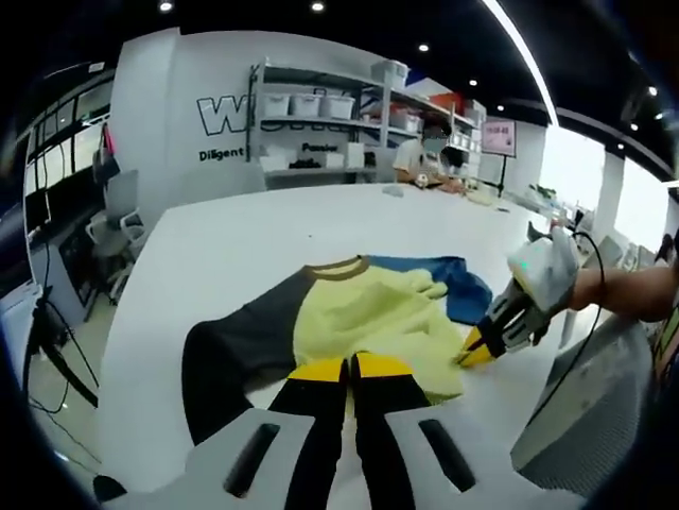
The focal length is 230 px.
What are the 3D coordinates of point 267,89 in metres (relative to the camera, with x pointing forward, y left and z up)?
(2.000, 0.896, 1.917)

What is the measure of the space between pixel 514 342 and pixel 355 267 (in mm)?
316

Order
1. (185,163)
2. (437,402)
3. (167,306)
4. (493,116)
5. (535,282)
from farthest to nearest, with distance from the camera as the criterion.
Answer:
(493,116), (185,163), (167,306), (437,402), (535,282)

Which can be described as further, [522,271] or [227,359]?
[227,359]

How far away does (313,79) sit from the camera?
2025 millimetres

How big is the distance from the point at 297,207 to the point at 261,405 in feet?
2.261

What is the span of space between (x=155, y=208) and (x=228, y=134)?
1170 millimetres

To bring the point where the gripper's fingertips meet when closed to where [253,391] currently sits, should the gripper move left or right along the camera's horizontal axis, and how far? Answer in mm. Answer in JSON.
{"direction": "left", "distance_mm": 99}

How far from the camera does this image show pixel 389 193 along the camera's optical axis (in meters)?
1.098

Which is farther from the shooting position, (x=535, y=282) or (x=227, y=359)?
(x=227, y=359)

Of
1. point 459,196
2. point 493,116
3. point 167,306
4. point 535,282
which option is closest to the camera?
point 535,282

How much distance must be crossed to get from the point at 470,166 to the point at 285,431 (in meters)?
5.074

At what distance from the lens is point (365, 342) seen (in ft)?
0.887

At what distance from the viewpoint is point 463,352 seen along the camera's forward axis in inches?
9.80

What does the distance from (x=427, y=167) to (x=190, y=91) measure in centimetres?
252.1

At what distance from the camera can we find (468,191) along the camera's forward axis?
4.785 ft

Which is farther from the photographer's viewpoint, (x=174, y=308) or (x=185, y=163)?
(x=185, y=163)

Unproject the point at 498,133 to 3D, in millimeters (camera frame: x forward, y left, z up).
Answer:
(1598, -1516, 1193)

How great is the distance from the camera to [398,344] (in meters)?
0.269

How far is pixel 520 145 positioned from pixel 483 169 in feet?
4.600

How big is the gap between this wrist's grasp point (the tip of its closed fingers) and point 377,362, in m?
0.032

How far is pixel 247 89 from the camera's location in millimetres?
1879

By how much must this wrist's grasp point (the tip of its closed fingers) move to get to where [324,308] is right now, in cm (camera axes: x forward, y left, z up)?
(21.1, 2.9, -3.2)

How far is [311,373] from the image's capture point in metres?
0.090

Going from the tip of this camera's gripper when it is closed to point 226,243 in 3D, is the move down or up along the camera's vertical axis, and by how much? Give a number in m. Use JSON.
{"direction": "up", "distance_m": 0.077}

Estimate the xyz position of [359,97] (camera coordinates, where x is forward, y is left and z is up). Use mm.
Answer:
(2633, -206, 2227)

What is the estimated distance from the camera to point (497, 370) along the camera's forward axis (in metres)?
0.226
